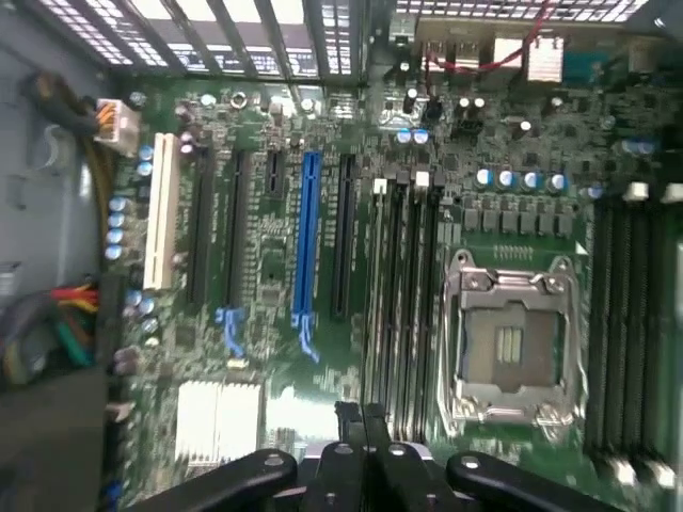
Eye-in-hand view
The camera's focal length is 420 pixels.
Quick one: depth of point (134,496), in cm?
Close to 23.8cm.
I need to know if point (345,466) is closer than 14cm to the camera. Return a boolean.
true
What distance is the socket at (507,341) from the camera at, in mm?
231mm, roughly.
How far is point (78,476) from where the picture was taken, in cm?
I'd estimate 19.7cm.
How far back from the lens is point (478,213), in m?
Approximately 0.235m.
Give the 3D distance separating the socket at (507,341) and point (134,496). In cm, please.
22.9cm or so.
